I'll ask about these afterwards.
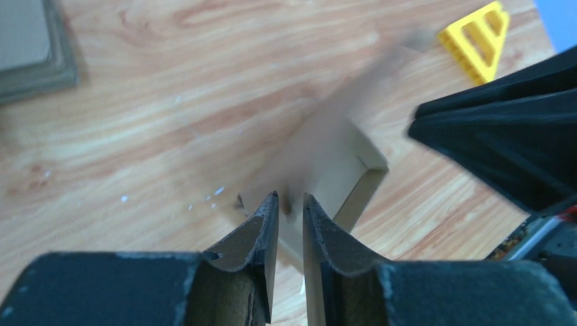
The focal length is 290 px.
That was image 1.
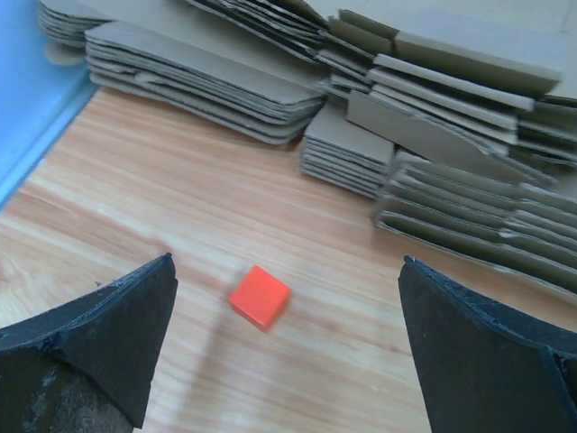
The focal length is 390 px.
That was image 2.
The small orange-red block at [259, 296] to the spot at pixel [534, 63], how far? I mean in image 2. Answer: 18.7 cm
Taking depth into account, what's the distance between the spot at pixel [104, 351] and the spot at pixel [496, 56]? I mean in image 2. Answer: 22.4 cm
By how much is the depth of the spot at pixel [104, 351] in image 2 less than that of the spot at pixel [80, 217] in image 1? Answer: 11.5 cm
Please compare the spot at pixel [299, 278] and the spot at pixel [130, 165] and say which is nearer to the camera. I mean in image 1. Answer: the spot at pixel [130, 165]
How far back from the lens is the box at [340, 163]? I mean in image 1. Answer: 29.2 cm
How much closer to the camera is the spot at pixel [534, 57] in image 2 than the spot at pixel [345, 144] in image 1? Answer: 9.6 cm
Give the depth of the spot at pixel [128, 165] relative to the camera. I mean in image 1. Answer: 22.2 cm
